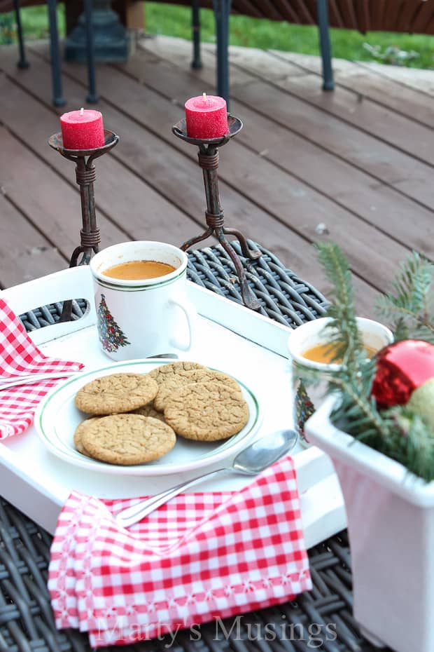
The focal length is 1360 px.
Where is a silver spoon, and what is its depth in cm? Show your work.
Location: (239, 465)
Edges: (116, 521), (297, 435)
Span in pixels = √((297 - 116)² + (521 - 435)²) = 200 px
True span ≈ 15.9 cm
Distance = focal length × true span / span in pixels = 1360 × 15.9 / 200 = 108.1 cm
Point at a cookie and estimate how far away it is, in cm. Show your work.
Location: (127, 439)
Edges: (81, 439), (176, 439)
Span in pixels = 176 - 81 = 95 px
True span ≈ 7.6 cm
Distance = focal length × true span / span in pixels = 1360 × 7.6 / 95 = 108.8 cm
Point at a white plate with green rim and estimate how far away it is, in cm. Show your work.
Location: (177, 460)
Edges: (36, 416), (246, 442)
Span in pixels = √((246 - 36)² + (442 - 416)²) = 212 px
True span ≈ 17.3 cm
Distance = focal length × true span / span in pixels = 1360 × 17.3 / 212 = 111.0 cm
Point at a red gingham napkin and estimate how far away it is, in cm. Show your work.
Location: (178, 559)
Edges: (50, 588), (300, 531)
Span in pixels = √((300 - 50)² + (588 - 531)²) = 256 px
True span ≈ 18.7 cm
Distance = focal length × true span / span in pixels = 1360 × 18.7 / 256 = 99.3 cm
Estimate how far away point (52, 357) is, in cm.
129.5
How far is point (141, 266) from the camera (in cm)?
131.6
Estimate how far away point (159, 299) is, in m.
1.251
